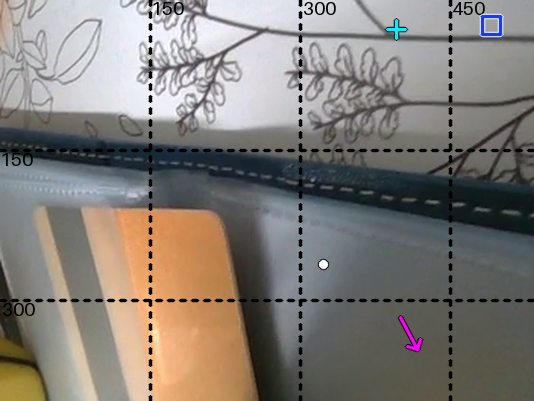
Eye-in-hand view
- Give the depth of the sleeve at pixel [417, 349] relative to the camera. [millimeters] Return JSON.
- {"value_mm": 73}
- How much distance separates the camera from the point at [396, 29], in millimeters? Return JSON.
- {"value_mm": 77}
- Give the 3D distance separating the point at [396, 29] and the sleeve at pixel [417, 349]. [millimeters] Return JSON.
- {"value_mm": 40}
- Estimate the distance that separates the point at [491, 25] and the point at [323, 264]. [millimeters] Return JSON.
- {"value_mm": 36}
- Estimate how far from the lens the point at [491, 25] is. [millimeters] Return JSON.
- {"value_mm": 69}
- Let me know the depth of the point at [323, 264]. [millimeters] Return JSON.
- {"value_mm": 81}
